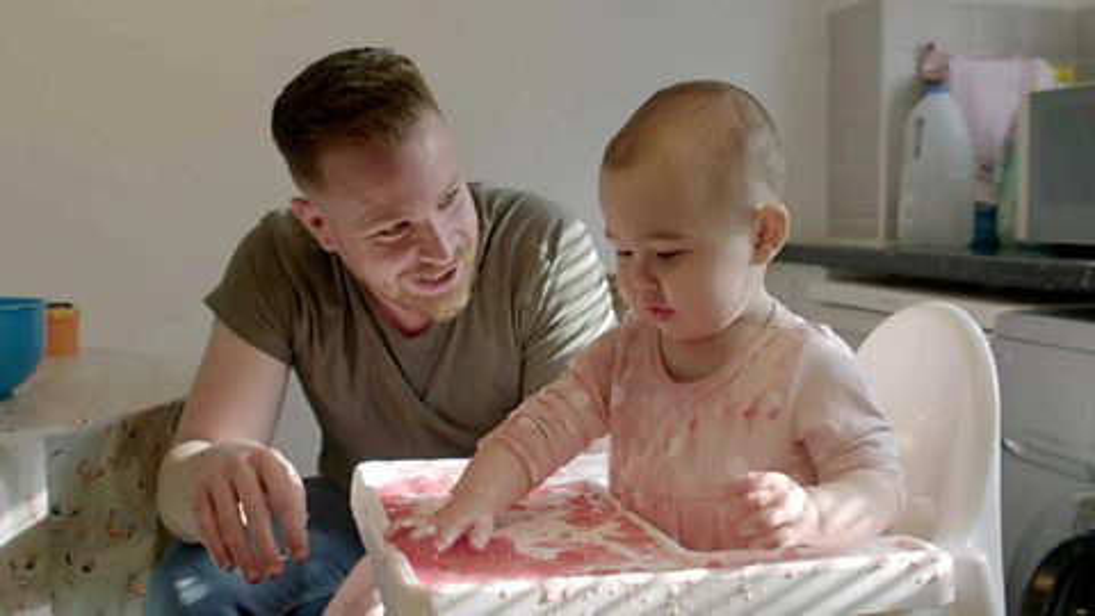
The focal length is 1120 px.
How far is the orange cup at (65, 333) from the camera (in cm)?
182.0
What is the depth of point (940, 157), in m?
2.535
